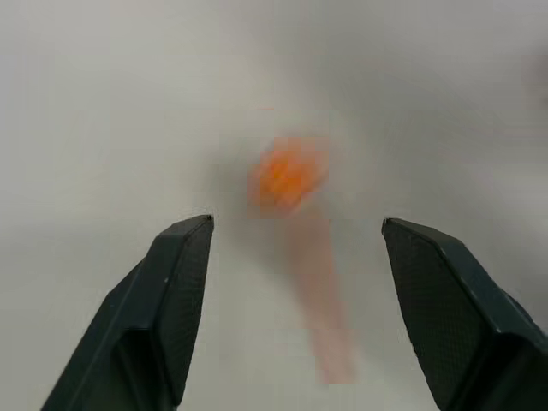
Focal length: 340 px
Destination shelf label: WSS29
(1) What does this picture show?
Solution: It shows a blurry orange object with a pale pinkish strip extending from it, seen between two dark gripper fingers over a light surface.
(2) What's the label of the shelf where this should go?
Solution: The shelf label is WSS29.
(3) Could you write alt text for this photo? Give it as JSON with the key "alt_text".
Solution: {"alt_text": "A blurry orange object with a pale pinkish strip on a light surface, between two dark gripper fingers"}
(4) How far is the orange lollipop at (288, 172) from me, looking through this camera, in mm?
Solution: about 139 mm
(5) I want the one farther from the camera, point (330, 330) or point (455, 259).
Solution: point (330, 330)
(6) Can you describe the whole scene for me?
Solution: Two dark gripper fingers reach in from the lower left and lower right over a pale, greyish-white surface. Between them is a blurred, bright orange rounded shape with a pale pinkish strip running down from it. Soft shadows fall across the background, which is out of focus.
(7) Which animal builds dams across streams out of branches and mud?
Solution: The beaver
